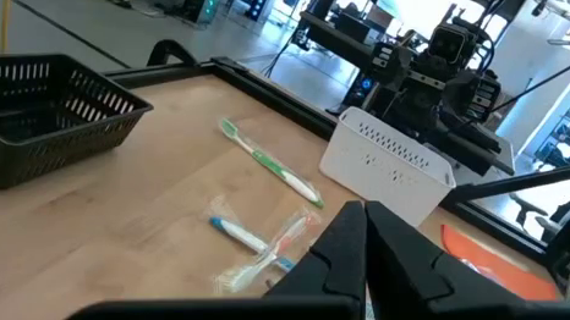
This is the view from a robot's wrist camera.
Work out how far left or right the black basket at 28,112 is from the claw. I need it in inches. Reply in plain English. Approximately 11.3 inches to the left.
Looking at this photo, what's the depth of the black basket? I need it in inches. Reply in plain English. I'd estimate 14.5 inches.
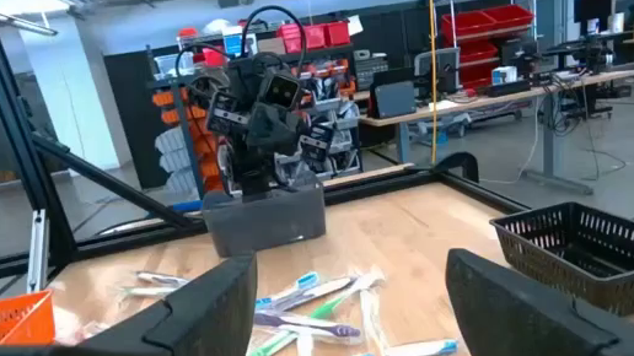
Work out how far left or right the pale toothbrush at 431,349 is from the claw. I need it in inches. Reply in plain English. Approximately 3.6 inches to the right.
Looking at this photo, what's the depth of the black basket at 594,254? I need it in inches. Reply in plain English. I'd estimate 17.0 inches.
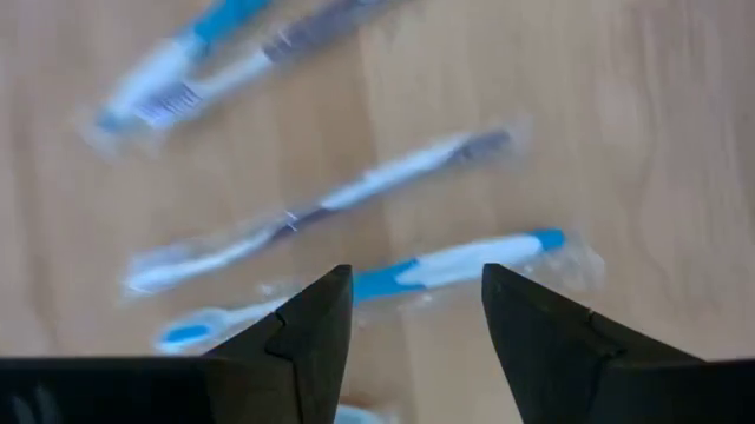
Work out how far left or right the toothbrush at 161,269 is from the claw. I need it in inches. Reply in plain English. Approximately 4.7 inches to the left.
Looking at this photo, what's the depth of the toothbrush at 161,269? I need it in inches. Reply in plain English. I'd estimate 7.3 inches.
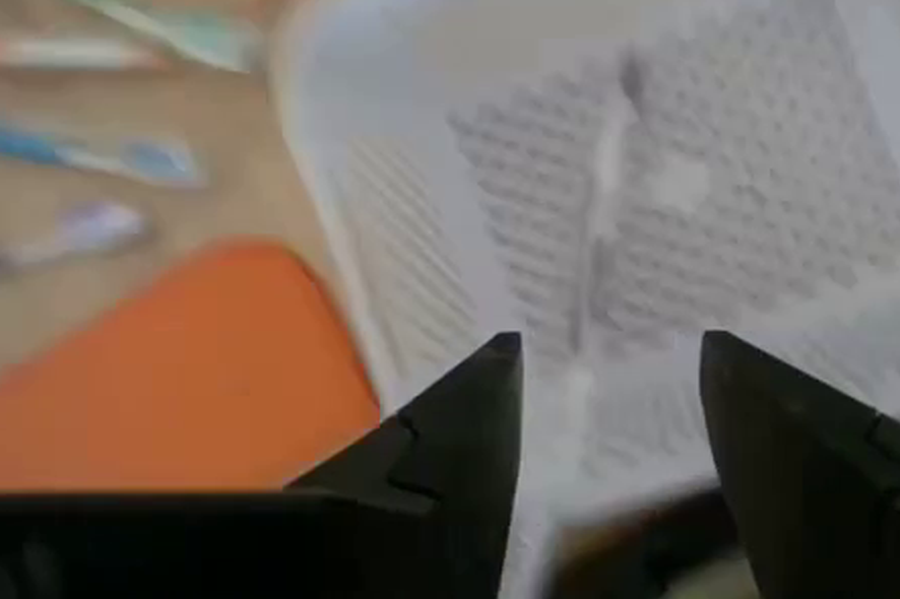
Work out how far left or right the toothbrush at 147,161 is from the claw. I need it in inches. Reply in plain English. Approximately 7.1 inches to the left.
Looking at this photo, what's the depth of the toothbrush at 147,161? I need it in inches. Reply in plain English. I'd estimate 10.9 inches.
